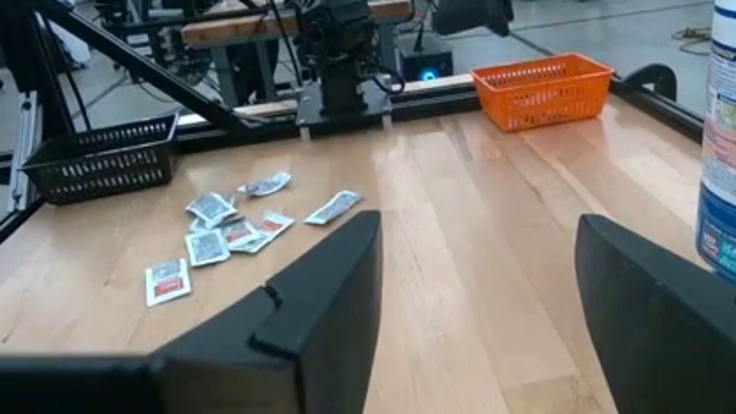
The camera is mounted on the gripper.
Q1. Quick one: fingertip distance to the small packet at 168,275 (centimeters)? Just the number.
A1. 41.8

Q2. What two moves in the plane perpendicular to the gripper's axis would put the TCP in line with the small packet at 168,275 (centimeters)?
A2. left: 21.7, down: 19.6

